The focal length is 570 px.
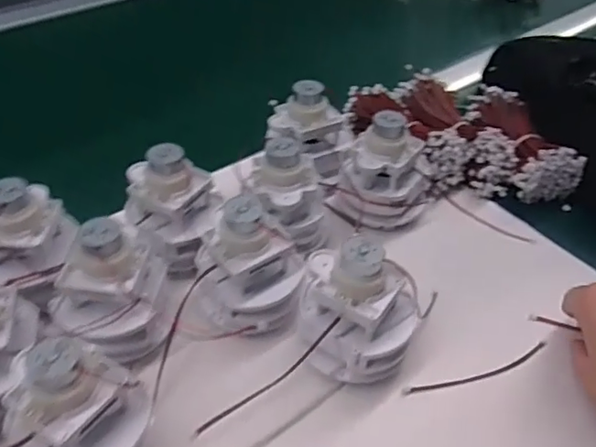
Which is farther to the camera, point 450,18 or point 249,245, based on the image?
point 450,18

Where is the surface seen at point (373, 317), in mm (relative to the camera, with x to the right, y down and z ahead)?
(43, 52, 317)

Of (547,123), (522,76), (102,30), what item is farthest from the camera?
(102,30)

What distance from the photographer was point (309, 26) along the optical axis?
121.1 cm

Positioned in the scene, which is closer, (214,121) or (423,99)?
(423,99)

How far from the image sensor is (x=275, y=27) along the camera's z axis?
3.804ft

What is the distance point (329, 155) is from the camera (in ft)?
1.492

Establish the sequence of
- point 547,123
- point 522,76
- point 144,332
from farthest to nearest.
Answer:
point 522,76 → point 547,123 → point 144,332

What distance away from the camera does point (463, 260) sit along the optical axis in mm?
430

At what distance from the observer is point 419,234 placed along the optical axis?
44.5 cm

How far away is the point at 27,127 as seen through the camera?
0.851m

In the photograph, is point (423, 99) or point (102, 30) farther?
point (102, 30)

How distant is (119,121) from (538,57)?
69.2cm

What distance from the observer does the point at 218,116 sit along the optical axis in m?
1.136

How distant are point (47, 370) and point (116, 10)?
0.805 meters

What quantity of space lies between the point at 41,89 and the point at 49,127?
0.058 metres

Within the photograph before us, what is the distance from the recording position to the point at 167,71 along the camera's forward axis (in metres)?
1.031

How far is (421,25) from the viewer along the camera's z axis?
4.419ft

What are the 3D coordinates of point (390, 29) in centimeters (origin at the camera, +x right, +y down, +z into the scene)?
(21.5, -44.9, 131.5)

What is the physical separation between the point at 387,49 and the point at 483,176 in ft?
3.075

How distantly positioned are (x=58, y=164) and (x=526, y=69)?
0.700 m

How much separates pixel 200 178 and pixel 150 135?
2.235ft

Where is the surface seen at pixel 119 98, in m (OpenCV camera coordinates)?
(-0.305, -0.213, 0.968)
